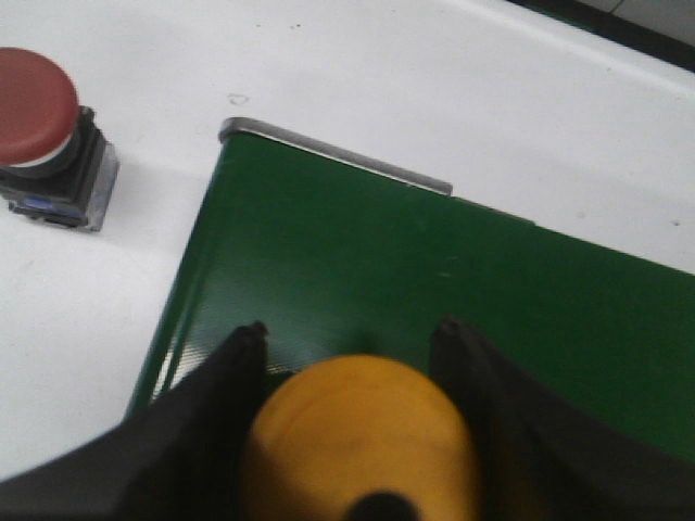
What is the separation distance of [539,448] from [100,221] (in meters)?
0.203

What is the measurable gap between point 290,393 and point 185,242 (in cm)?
14.9

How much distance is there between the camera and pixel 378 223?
0.578 ft

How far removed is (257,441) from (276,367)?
0.198 ft

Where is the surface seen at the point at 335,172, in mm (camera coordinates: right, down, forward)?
(-4, -22, 178)

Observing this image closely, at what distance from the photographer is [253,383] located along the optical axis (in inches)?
4.47

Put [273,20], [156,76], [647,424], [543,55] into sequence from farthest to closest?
[543,55]
[273,20]
[156,76]
[647,424]

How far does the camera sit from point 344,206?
0.176 m

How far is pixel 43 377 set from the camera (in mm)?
208

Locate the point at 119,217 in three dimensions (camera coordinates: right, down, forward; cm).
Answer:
(-9.8, -0.8, 23.1)

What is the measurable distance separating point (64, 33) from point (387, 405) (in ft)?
0.794

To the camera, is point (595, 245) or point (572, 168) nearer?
point (595, 245)

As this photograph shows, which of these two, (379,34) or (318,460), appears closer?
(318,460)

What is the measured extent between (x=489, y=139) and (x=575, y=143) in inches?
1.95

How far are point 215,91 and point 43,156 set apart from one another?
0.356 ft

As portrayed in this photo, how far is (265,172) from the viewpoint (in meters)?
0.173

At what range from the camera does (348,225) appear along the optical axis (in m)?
0.174

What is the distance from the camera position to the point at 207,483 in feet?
0.284

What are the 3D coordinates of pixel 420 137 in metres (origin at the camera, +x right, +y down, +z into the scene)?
(0.037, -0.051, 0.272)

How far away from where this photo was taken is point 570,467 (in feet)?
0.222

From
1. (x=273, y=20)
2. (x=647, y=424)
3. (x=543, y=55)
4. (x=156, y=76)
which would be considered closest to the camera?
(x=647, y=424)

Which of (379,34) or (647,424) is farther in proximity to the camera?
(379,34)

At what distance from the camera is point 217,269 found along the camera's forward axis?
16.2 centimetres
